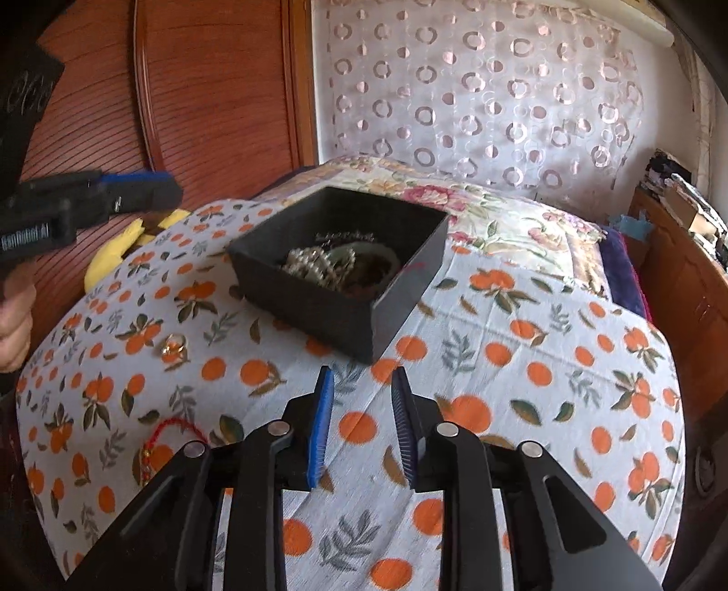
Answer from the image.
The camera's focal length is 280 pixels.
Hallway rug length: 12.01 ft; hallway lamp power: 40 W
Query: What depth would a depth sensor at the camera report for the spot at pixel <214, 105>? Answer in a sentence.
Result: The camera is 70 cm from the spot at pixel <214, 105>.
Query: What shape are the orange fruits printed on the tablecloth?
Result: Round
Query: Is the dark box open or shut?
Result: Open at the top
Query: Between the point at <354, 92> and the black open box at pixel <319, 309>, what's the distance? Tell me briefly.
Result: Around 217 cm, point to point.
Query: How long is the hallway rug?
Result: 12.01 ft
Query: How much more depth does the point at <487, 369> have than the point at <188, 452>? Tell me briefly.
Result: Just about 11 cm.
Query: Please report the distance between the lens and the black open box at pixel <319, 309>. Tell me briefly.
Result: Around 16 cm.
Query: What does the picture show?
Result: A gripper faces a table with a fruit-patterned cloth, on which sit a dark box holding jewellery-like items, a ring and a red bracelet-like band, with a bed and a curtain behind.
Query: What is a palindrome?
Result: A palindrome is a word or phrase that reads the same forwards and backwards.
